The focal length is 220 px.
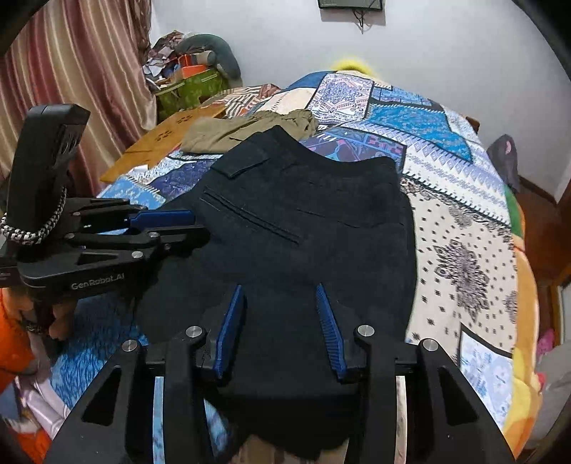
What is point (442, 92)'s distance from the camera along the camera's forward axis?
91.4 cm

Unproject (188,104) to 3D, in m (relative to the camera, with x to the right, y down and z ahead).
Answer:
(-0.672, -0.990, 1.327)

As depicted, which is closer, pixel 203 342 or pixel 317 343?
pixel 203 342

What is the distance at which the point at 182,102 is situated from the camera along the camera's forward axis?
133.1cm

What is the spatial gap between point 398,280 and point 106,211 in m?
0.216

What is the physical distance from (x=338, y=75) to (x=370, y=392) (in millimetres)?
843

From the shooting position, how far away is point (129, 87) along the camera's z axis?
113.2 centimetres

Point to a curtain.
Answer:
(71, 71)

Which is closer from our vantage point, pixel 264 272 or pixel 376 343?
pixel 376 343

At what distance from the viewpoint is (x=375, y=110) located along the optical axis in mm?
490

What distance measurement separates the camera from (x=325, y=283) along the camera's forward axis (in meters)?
0.126

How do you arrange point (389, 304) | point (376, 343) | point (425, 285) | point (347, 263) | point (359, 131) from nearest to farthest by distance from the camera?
point (376, 343) < point (389, 304) < point (347, 263) < point (425, 285) < point (359, 131)

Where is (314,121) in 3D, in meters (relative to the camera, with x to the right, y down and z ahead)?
(0.086, -0.282, 0.483)

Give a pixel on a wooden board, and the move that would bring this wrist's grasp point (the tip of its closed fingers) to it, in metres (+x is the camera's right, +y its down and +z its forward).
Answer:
[161,143], offset (-0.430, -0.377, 0.538)

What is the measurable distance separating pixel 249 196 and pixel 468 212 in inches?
12.55

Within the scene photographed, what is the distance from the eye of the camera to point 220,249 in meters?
0.158

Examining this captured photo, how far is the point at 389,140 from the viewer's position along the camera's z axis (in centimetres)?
31.5

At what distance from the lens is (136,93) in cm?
120.2

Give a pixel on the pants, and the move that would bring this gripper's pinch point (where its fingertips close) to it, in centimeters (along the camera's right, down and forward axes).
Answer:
(303, 214), offset (1.8, -5.3, 3.8)

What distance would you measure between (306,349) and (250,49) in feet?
6.148
